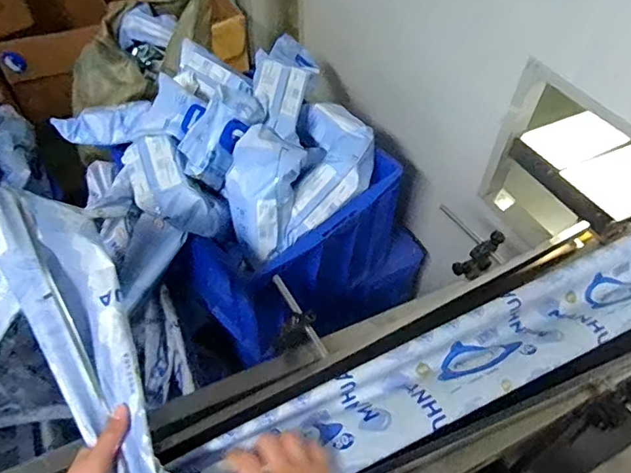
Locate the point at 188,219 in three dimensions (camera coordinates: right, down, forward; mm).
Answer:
(-251, -34, 995)

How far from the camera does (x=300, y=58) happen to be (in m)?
1.356

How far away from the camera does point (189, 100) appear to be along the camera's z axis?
1.088m

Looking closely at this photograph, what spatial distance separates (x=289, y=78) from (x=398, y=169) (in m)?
0.320

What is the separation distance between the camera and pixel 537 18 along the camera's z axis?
1.512 metres

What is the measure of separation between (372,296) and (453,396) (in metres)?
0.798

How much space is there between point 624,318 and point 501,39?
4.101ft

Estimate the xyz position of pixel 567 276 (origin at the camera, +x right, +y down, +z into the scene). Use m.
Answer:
(0.351, 0.055, 0.701)

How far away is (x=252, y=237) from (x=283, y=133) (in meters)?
0.243

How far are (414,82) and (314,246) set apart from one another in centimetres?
105.2

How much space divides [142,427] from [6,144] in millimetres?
1332

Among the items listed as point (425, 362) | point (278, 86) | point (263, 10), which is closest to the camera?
point (425, 362)

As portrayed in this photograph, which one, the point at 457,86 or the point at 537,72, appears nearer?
the point at 537,72

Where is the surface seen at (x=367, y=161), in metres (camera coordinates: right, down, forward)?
(0.116, -0.168, 1.127)

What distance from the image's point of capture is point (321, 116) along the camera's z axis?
116.4 centimetres

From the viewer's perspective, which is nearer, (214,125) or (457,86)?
(214,125)

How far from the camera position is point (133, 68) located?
1.521m

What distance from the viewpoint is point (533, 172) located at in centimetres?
110.2

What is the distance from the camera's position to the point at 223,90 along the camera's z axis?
0.984 metres

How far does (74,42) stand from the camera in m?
2.095

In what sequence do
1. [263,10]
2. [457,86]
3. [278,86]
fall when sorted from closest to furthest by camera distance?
[278,86]
[457,86]
[263,10]

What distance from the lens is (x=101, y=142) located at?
1.116 m

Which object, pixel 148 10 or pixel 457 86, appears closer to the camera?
pixel 148 10
